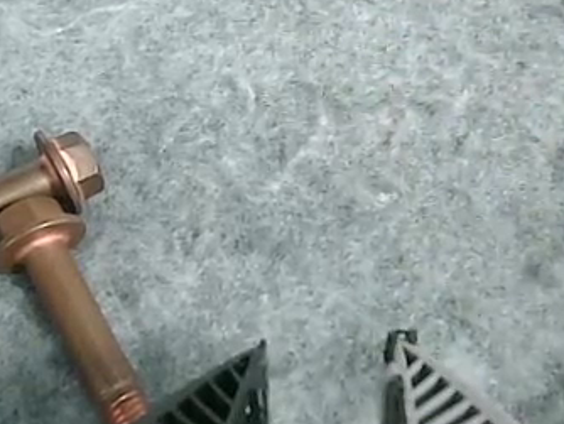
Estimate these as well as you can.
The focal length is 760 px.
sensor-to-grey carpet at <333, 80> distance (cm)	21.6
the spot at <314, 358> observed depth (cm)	17.3
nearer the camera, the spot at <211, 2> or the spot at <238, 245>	spot at <238, 245>
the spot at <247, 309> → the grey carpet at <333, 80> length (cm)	7.5
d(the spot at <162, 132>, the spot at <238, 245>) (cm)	3.7
